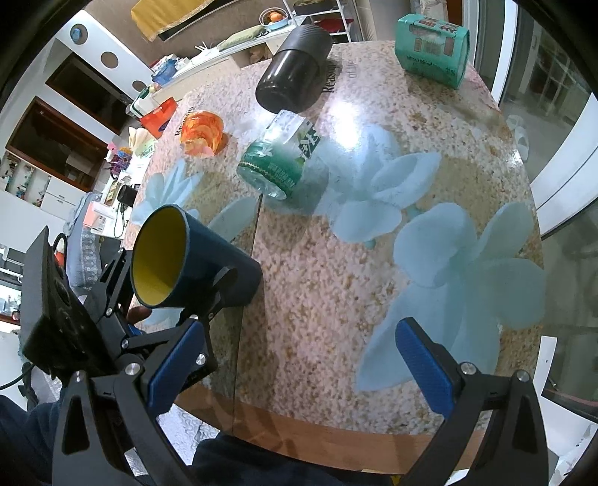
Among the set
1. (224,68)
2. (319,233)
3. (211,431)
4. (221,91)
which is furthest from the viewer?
(224,68)

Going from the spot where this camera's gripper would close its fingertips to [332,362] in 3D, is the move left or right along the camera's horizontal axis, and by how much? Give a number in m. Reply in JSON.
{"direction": "right", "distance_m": 0.027}

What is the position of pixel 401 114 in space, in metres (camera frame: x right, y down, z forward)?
(0.125, -0.174, 0.227)

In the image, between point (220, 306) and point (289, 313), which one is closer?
point (220, 306)

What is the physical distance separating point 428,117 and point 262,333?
318 millimetres

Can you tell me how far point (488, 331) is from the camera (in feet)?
0.490

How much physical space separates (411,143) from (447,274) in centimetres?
14.8

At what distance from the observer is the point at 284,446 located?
182 mm

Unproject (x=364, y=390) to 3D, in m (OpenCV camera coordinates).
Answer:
(0.058, 0.124, 0.176)

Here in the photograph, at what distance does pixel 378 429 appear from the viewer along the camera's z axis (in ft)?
0.527

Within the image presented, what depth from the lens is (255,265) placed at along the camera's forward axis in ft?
0.742

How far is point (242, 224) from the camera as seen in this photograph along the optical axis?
0.261 m

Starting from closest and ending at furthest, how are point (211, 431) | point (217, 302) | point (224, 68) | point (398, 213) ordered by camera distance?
point (217, 302)
point (398, 213)
point (211, 431)
point (224, 68)

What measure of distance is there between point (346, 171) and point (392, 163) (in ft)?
0.171

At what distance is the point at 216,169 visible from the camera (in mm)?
303

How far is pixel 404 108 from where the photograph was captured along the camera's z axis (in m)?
0.228

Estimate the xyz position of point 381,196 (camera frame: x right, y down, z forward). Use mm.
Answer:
(80, -57, 214)

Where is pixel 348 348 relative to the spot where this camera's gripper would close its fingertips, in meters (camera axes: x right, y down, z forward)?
(0.041, 0.048, 0.062)

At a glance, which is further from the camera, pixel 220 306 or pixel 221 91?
pixel 221 91

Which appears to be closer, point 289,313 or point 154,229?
point 154,229

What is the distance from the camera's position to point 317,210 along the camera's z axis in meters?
0.234

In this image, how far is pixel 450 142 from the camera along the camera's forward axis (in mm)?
199

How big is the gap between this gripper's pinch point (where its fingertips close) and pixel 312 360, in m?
0.095

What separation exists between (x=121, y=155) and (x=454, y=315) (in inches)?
66.15

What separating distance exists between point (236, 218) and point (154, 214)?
0.396 feet

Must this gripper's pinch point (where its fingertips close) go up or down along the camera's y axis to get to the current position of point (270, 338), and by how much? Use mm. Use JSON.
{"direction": "down", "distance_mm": 48}

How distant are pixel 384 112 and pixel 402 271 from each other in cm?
19.9
